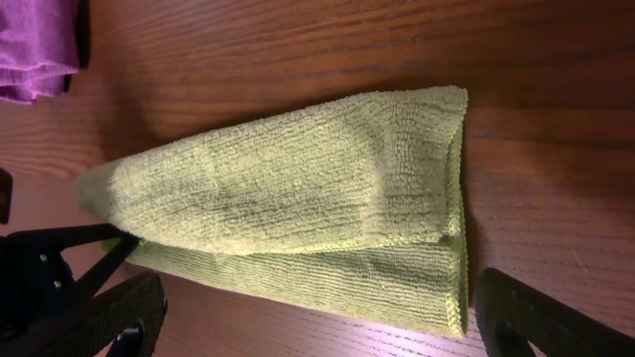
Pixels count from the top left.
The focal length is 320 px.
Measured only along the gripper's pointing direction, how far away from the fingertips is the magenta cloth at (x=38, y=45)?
24.9 cm.

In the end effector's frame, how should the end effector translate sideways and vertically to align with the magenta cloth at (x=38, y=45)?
Left by 26.0 cm / up by 6.0 cm.

